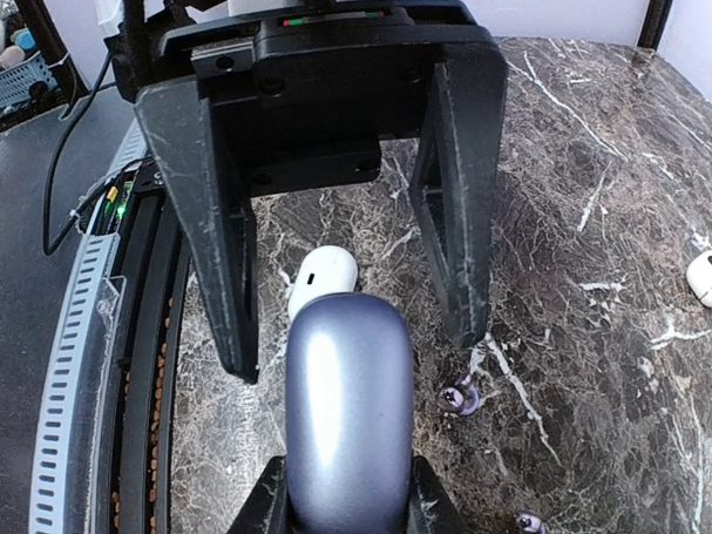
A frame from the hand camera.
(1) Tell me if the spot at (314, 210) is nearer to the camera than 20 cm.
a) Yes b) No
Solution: b
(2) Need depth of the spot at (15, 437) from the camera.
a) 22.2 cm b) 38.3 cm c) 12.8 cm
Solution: a
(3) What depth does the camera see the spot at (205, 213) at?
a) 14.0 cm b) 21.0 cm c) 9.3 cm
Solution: c
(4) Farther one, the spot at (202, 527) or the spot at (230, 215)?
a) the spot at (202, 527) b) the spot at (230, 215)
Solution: a
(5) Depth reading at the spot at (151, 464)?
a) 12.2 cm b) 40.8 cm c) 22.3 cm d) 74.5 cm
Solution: c
